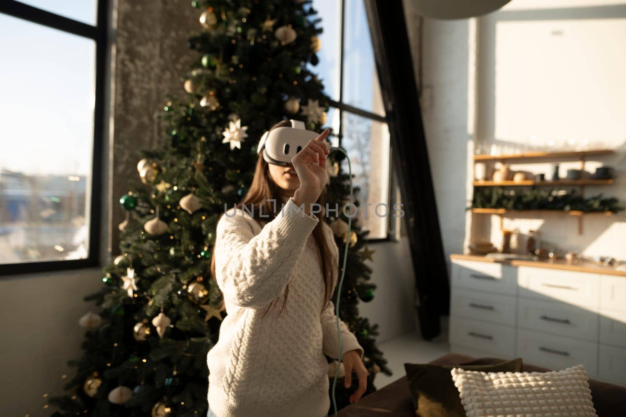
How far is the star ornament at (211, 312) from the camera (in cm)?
162.2
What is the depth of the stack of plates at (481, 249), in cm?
365.8
